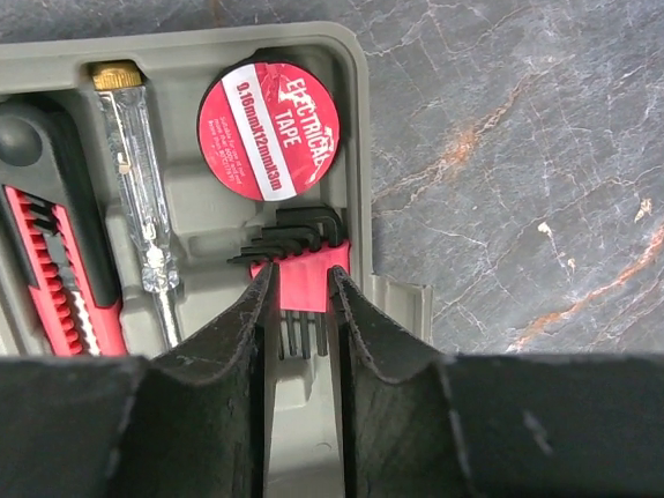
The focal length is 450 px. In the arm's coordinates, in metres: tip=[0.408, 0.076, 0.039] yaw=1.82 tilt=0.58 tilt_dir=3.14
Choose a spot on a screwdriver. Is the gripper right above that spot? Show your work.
Screwdriver: at (119, 84)
Going straight down, the gripper lands at: (298, 264)
Offset right in the picture ≈ -0.051 m
Offset up in the picture ≈ 0.060 m
Picture right, in the arm's axes = (cos(yaw), sin(yaw)) = (cos(1.82), sin(1.82)) = (-0.247, 0.969)
Picture up, in the arm's axes = (-sin(yaw), cos(yaw)) = (-0.969, -0.247)
Move = offset right · picture right + offset up · picture up = -0.051 · (-0.247, 0.969) + 0.060 · (-0.969, -0.247) = (-0.046, -0.064) m
Goal = tip + move = (0.408, 0.076) + (-0.046, -0.064) = (0.362, 0.012) m
Distance to move = √((-0.046)² + (-0.064)²) = 0.079 m
Lined up (within 0.02 m)? 0.079 ≥ 0.02, so no
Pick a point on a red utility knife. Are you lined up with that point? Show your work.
Red utility knife: at (29, 142)
Going straight down, the gripper lands at: (298, 264)
Offset right in the picture ≈ -0.076 m
Offset up in the picture ≈ 0.045 m
Picture right, in the arm's axes = (cos(yaw), sin(yaw)) = (cos(1.82), sin(1.82)) = (-0.247, 0.969)
Picture up, in the arm's axes = (-sin(yaw), cos(yaw)) = (-0.969, -0.247)
Move = offset right · picture right + offset up · picture up = -0.076 · (-0.247, 0.969) + 0.045 · (-0.969, -0.247) = (-0.025, -0.085) m
Goal = tip + move = (0.408, 0.076) + (-0.025, -0.085) = (0.383, -0.009) m
Distance to move = √((-0.025)² + (-0.085)²) = 0.089 m
Lined up (within 0.02 m)? 0.089 ≥ 0.02, so no
